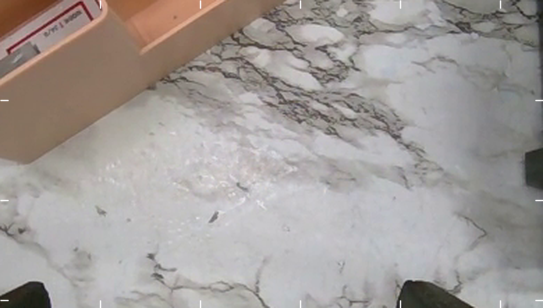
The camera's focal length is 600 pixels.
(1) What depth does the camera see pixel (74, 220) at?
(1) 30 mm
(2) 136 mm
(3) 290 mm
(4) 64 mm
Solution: (3) 290 mm
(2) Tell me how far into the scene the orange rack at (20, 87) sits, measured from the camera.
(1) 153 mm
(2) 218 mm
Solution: (2) 218 mm
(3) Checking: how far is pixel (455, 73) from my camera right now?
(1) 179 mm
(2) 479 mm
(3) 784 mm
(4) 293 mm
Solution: (4) 293 mm
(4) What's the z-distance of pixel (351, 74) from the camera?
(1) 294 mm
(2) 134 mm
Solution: (1) 294 mm
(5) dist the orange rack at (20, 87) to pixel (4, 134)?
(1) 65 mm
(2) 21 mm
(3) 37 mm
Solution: (3) 37 mm
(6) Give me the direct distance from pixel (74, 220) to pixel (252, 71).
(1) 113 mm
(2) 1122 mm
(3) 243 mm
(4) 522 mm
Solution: (1) 113 mm
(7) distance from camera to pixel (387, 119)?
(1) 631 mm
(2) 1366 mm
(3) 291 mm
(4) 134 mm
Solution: (3) 291 mm
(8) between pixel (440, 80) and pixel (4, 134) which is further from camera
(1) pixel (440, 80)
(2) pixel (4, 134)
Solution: (1) pixel (440, 80)
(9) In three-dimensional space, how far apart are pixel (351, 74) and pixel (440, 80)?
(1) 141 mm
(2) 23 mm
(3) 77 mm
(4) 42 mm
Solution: (4) 42 mm
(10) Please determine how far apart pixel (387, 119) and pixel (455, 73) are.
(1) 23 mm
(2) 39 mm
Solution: (2) 39 mm
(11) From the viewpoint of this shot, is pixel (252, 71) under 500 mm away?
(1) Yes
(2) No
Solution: (1) Yes
